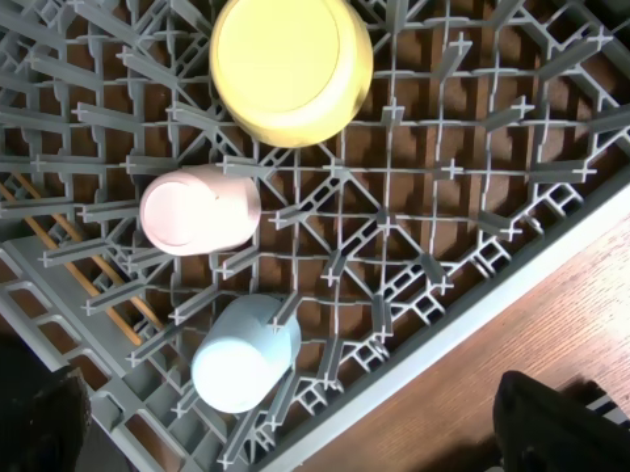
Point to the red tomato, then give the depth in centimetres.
I can't see the red tomato here.
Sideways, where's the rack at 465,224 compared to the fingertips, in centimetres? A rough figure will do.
14 centimeters to the right
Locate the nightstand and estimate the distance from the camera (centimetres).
The camera can't see the nightstand from here.
